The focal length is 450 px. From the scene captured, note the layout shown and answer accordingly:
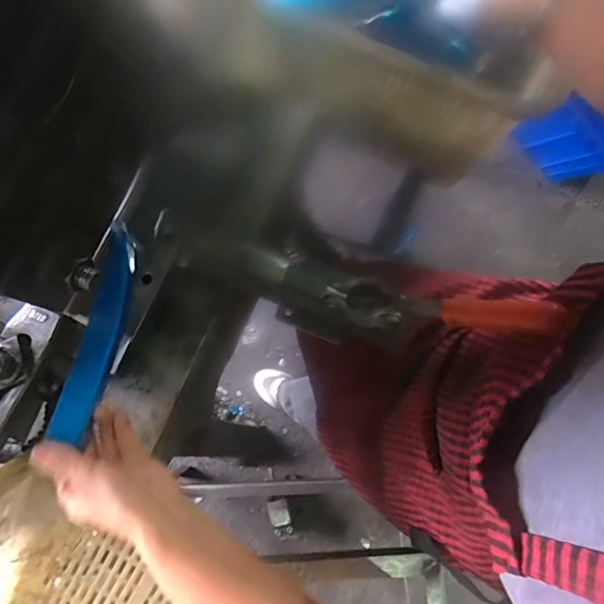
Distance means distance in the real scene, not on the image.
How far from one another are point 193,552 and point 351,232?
1.037 meters

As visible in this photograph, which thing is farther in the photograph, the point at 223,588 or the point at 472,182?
the point at 472,182

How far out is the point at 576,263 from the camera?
1.233 m

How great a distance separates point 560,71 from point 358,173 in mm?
729

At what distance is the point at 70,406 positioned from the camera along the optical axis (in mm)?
371

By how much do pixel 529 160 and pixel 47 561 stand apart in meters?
1.266

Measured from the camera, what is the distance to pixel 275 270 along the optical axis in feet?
1.352

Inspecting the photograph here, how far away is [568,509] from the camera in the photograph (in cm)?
23.4

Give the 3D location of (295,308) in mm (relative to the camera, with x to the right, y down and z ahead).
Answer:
(-7, 7, 448)

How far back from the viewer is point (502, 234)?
1.201 m

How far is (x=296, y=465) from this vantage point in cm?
116.4

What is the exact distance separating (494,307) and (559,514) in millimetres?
133

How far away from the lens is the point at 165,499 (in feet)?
1.114

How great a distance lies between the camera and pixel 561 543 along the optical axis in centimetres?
23.0

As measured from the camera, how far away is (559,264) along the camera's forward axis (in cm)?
123.7

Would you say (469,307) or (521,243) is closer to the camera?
(469,307)

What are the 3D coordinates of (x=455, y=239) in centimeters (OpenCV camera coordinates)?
(40.9, -16.8, 120.8)

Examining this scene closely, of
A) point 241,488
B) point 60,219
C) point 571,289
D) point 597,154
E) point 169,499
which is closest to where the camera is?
point 60,219

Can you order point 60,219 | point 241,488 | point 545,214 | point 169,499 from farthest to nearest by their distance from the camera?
point 545,214 > point 241,488 > point 169,499 > point 60,219

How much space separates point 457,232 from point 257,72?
634 mm

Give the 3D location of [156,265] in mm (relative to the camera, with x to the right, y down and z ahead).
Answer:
(-153, -38, 477)

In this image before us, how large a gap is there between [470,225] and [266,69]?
63.3 centimetres

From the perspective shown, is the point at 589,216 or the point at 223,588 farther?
the point at 589,216
